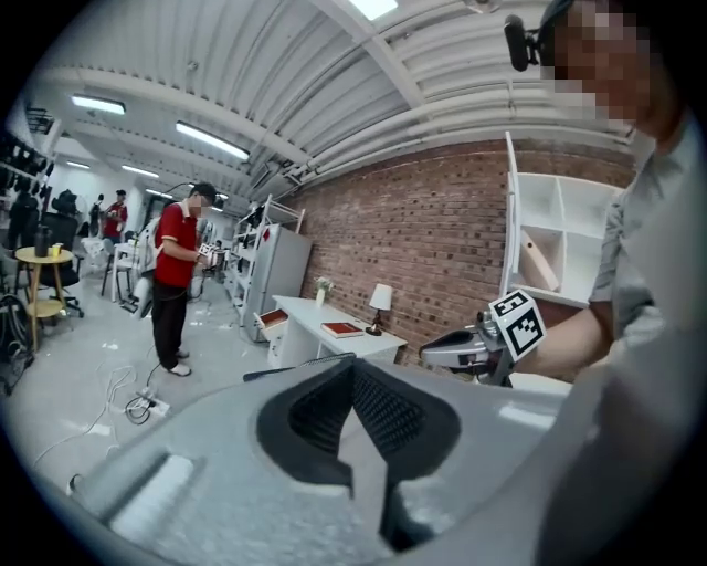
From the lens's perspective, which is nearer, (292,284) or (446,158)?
(446,158)

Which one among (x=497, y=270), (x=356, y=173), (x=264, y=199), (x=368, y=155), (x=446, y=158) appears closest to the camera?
(x=497, y=270)

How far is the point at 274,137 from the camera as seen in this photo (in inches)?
71.47

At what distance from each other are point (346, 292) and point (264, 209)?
1686 millimetres

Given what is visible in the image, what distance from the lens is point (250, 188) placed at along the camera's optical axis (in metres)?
3.785

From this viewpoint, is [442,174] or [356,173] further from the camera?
[356,173]

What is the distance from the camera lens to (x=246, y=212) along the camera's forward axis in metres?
4.879

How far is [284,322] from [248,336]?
103.5 cm

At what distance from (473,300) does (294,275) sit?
6.412 feet

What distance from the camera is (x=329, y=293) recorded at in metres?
1.914

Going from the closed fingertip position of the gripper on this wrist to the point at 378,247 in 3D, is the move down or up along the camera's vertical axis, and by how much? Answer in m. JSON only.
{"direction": "up", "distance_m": 0.370}

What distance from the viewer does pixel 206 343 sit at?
56.43 inches

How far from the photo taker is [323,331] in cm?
103.2

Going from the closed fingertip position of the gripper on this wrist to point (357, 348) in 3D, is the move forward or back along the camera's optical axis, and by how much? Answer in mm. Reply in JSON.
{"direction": "forward", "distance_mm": 777}

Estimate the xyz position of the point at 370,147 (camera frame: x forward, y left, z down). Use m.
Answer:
(1.471, -0.176, -1.390)

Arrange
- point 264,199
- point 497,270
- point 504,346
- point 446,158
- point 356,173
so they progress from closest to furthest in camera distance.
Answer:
point 504,346 < point 497,270 < point 446,158 < point 356,173 < point 264,199

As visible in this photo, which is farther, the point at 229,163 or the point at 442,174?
the point at 229,163

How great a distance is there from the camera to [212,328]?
5.783 feet

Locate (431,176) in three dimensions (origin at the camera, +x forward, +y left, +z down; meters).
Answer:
(1.274, -0.695, -0.933)

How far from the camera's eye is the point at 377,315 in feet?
4.021

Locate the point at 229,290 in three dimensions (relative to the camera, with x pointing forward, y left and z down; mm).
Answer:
(3171, 2738, 218)

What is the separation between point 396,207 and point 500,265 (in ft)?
3.345

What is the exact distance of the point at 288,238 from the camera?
1946 millimetres

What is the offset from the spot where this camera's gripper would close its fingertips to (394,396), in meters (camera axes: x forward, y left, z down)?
(-0.039, -0.012, 0.003)

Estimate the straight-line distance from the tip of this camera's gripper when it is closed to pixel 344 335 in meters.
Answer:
0.922

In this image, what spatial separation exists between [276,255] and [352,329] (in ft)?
4.437

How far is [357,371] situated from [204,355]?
1.997 meters
